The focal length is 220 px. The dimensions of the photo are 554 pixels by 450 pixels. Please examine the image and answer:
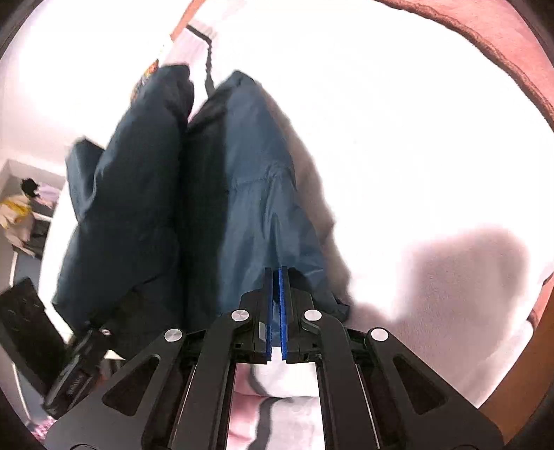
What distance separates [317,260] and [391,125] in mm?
104

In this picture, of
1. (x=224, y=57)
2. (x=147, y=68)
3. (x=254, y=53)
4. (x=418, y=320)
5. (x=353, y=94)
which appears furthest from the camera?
(x=147, y=68)

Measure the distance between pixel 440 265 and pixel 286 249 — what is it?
0.287 ft

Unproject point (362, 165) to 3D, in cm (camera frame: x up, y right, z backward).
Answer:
(3.9, 5.7, -13.0)

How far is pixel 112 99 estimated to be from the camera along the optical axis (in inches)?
42.56

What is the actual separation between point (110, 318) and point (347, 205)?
206 millimetres

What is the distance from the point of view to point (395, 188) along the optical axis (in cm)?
11.3

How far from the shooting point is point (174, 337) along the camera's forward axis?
0.061 metres

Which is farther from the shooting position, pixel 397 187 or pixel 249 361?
pixel 397 187

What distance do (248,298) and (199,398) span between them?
0.173 feet

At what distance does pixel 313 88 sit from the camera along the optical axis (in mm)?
175

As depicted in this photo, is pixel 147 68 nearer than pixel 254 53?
No

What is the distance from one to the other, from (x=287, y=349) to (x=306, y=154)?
5.64 inches

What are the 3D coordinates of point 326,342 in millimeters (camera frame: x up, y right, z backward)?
(-38, 16, -61)

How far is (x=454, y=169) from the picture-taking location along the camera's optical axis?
0.287 ft

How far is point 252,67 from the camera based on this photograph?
10.37 inches

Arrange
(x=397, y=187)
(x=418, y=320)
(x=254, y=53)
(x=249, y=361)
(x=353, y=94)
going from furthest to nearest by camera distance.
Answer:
(x=254, y=53) → (x=353, y=94) → (x=397, y=187) → (x=418, y=320) → (x=249, y=361)

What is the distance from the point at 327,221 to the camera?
14.1 cm

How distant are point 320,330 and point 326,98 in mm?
179

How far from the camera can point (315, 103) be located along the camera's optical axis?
0.556 feet

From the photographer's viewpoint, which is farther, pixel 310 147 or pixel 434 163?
pixel 310 147

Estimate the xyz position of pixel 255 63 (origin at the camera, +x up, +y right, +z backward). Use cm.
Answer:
(24.9, -3.3, -26.0)

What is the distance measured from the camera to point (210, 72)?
0.419 metres
